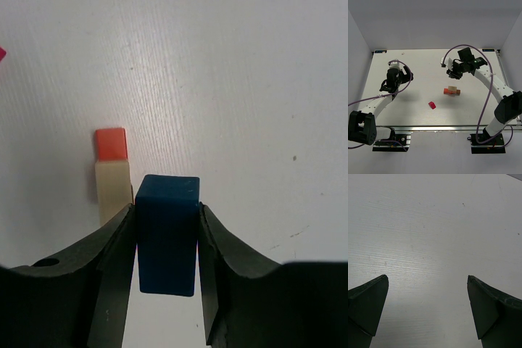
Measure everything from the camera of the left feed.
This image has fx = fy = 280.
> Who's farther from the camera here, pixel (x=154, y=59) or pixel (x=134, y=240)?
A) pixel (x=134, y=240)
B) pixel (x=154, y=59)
B
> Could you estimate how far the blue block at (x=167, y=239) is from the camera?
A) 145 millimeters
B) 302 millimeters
A
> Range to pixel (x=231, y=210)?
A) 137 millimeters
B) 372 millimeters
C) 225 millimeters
B
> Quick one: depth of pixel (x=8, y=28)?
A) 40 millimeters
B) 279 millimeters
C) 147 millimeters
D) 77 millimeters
B
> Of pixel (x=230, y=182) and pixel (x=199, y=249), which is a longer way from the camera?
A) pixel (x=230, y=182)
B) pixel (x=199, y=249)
A
